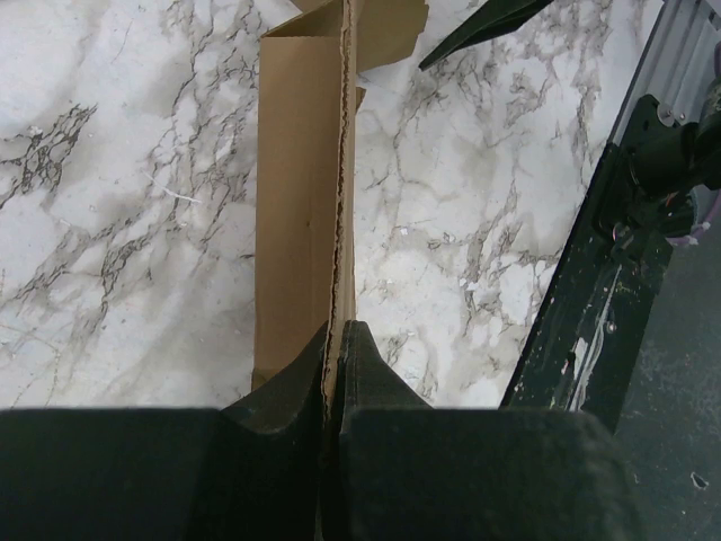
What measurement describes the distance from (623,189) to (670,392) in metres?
0.220

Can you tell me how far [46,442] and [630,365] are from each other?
1.668 ft

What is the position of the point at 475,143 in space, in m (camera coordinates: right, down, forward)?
(0.102, -0.122, 0.405)

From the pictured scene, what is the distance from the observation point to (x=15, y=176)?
0.855 feet

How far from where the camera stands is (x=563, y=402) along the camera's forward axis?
40.5 centimetres

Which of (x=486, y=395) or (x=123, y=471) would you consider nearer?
(x=123, y=471)

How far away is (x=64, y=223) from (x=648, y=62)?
632mm

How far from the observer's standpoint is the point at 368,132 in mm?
361

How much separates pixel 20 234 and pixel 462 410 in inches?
12.18

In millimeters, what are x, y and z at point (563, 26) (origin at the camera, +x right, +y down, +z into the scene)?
(218, -273, 478)

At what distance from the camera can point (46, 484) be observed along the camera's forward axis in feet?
0.098

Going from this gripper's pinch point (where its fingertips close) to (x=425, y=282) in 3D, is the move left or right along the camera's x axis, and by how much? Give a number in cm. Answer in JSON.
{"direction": "right", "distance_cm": 5.7}

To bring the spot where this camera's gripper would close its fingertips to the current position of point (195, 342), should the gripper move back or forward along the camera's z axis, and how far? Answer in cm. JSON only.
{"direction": "forward", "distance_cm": 13.9}

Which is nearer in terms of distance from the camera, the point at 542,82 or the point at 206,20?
the point at 206,20

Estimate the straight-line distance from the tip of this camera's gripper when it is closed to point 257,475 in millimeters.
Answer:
104

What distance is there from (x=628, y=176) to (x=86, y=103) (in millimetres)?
498

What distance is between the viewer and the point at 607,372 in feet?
1.405

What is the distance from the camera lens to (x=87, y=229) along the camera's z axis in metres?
0.272

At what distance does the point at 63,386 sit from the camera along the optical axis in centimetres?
25.6

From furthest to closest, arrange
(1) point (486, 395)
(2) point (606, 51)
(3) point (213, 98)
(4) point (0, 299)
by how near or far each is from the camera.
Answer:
1. (2) point (606, 51)
2. (1) point (486, 395)
3. (3) point (213, 98)
4. (4) point (0, 299)

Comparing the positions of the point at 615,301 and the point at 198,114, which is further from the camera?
the point at 615,301

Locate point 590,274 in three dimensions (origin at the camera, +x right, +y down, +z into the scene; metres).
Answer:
(0.227, -0.002, 0.441)

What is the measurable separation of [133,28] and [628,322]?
1.649 feet

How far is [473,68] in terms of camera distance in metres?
0.417

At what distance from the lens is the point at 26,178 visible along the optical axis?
0.863 ft

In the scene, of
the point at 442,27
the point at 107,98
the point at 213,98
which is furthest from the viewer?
the point at 442,27

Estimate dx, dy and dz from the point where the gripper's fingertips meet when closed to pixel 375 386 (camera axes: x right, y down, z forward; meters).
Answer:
(0.009, 0.003, -0.061)
